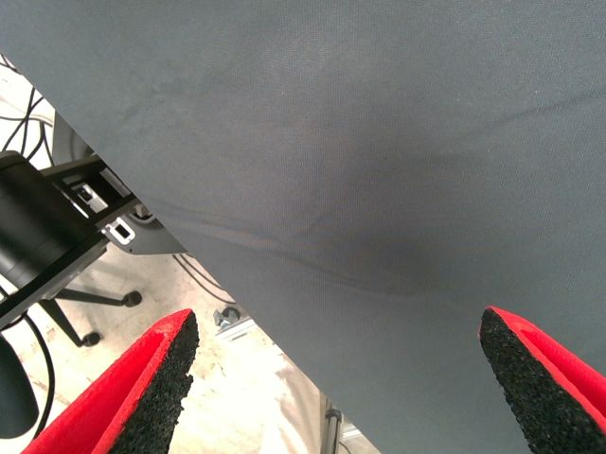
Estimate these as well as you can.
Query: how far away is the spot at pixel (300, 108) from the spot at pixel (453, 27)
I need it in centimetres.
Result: 8.1 centimetres.
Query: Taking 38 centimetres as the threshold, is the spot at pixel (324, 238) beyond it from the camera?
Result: No.
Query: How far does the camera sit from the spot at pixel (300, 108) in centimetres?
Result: 19.5 centimetres.
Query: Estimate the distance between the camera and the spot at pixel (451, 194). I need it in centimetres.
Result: 20.4 centimetres.
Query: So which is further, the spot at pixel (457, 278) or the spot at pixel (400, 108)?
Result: The spot at pixel (457, 278).
